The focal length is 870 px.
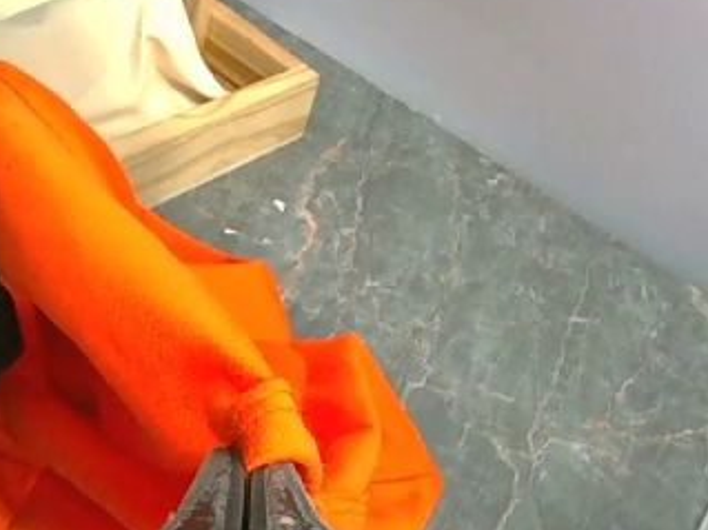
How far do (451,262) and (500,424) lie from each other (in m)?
0.13

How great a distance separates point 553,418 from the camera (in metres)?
0.52

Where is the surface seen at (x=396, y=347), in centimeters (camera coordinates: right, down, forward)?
(2.5, 5.0, 52.5)

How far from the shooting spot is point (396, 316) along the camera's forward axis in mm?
544

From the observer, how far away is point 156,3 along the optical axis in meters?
0.56

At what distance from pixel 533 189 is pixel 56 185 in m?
0.53

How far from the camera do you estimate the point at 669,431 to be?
54.1 centimetres

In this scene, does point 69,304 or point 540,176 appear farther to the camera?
point 540,176

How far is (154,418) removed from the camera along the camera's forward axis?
0.17 meters

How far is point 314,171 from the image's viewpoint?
623 mm

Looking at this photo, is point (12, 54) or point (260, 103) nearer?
point (12, 54)

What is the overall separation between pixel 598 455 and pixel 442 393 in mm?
97

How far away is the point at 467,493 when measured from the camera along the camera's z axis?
46.2 cm

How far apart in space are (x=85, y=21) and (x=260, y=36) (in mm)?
143

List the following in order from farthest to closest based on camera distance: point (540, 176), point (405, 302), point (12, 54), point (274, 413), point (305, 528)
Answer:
1. point (540, 176)
2. point (405, 302)
3. point (12, 54)
4. point (274, 413)
5. point (305, 528)

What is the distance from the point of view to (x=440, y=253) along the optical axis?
0.60m

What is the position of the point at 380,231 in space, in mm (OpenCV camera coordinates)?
(17, -21, 598)

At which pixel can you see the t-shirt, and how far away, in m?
(138, 358), 0.170 m
